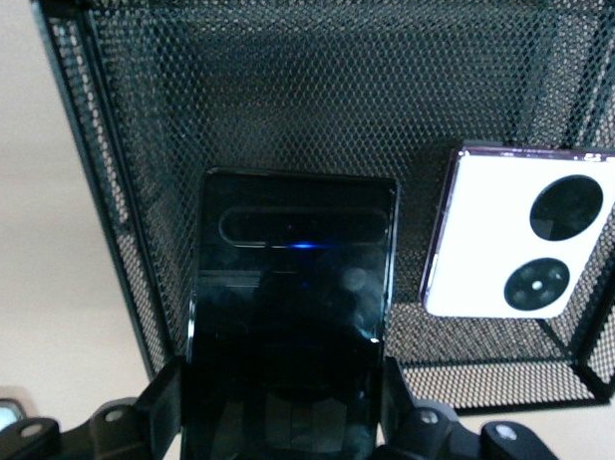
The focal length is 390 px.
Q: I need the depth offset of the pinkish-white phone at (524,239) relative to the long slim black phone at (289,319), please.
A: 25 mm farther.
Q: I need the depth offset of the spot at (22,89) relative to the spot at (611,356), please.
A: 52 mm farther.
Q: How far into the scene is the spot at (95,133), counting from the camera?
A: 141 mm from the camera.
Q: Along the viewing direction, how far away is the spot at (258,174)?
A: Roughly 137 mm from the viewpoint.
